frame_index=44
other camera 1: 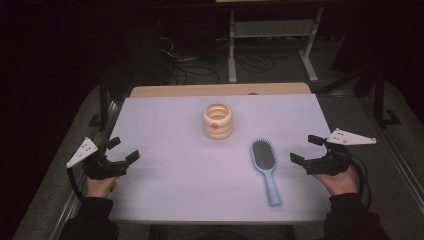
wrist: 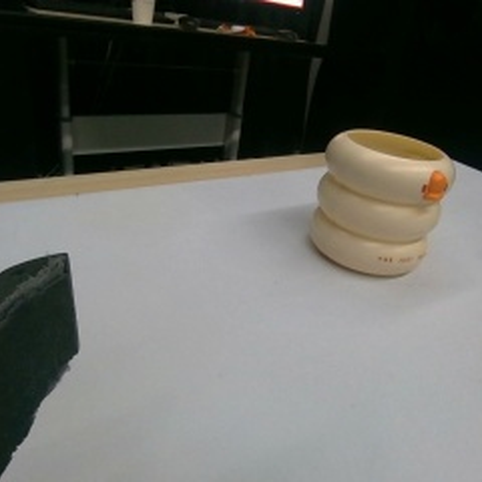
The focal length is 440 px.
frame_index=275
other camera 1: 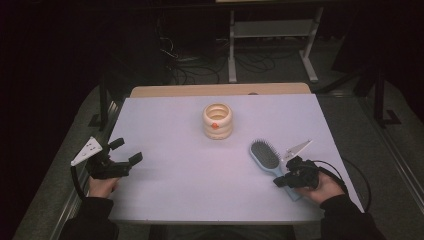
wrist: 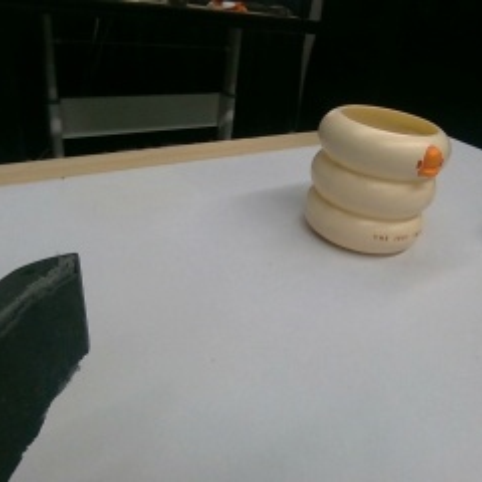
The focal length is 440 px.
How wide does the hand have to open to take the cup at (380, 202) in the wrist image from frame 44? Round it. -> 0.10 meters
